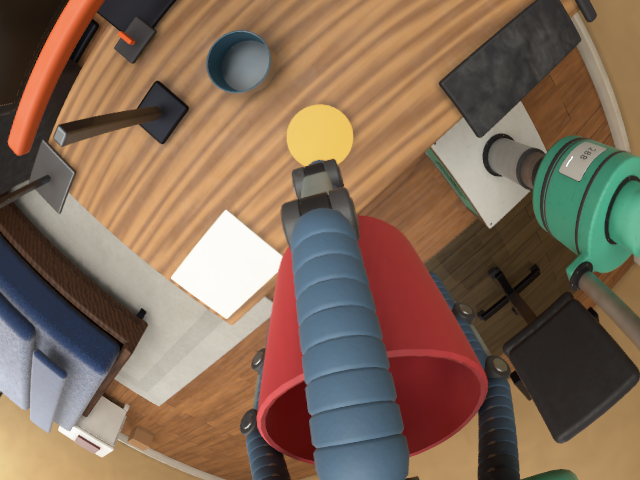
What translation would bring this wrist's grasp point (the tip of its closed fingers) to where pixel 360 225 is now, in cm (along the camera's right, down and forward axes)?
(0.6, -2.6, -2.0)

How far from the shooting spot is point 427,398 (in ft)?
0.436

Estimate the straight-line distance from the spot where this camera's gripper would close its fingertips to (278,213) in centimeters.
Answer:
60.1

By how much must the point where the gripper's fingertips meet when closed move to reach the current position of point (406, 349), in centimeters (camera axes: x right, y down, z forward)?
(0.9, 1.3, -9.6)

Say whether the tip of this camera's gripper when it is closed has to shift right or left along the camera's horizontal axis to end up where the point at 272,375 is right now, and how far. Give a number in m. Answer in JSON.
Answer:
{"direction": "left", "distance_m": 0.031}

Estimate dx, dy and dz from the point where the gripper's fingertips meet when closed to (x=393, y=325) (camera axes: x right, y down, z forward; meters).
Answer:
(0.007, 0.008, -0.087)

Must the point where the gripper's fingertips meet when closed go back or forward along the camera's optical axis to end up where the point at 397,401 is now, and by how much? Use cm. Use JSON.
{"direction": "back", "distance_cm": 3.0}

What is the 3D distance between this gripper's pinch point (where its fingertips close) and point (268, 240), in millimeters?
635

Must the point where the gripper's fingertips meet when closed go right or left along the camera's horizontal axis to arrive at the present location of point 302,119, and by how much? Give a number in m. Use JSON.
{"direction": "left", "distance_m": 0.055}

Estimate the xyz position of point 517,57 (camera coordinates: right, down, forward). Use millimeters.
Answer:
(501, -463, 553)

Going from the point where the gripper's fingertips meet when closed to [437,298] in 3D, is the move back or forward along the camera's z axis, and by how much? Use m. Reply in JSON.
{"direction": "back", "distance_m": 0.062}

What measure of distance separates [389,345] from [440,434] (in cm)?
7.8

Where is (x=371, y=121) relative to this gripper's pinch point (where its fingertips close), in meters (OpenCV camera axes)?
(0.105, -0.294, 0.485)

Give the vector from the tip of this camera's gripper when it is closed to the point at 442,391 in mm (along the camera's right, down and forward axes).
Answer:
(45, 56, -48)

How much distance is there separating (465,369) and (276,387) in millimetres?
80

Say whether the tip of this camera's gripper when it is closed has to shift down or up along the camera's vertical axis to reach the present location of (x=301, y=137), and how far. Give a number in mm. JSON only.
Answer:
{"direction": "up", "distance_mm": 253}

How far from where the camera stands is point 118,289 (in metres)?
1.737

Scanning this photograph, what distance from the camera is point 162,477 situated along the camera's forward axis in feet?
9.358

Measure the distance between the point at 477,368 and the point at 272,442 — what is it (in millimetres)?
84

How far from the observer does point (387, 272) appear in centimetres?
11.6
